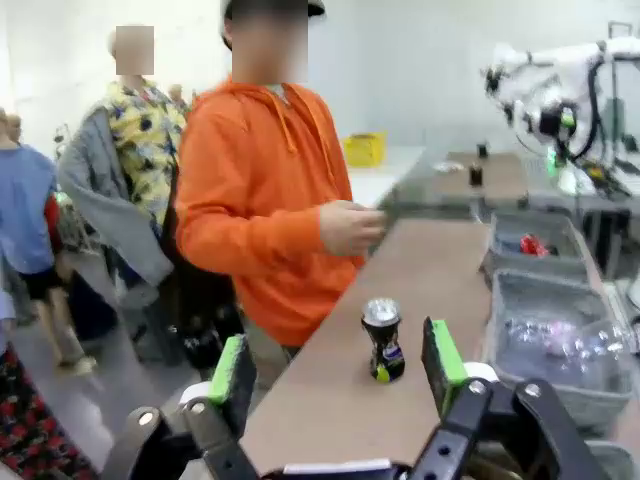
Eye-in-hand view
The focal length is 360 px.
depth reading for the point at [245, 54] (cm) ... 70
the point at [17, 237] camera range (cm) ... 137
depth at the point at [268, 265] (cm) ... 59
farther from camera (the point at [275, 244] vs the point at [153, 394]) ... point at [153, 394]
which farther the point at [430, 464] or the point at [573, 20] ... point at [573, 20]
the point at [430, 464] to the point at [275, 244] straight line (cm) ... 50
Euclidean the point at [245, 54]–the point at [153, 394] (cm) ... 169
